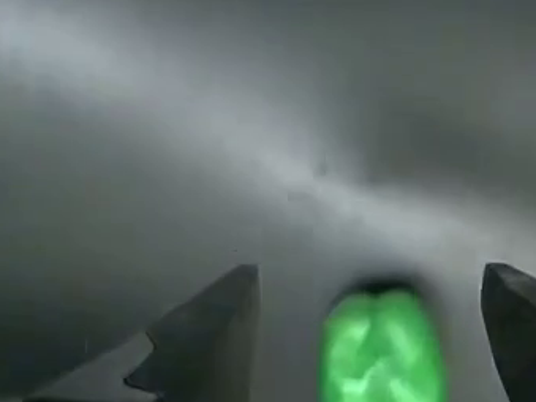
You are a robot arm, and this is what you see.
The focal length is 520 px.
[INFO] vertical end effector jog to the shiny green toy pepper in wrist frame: down 0.120 metres
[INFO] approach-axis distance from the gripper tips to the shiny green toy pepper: 0.128 metres
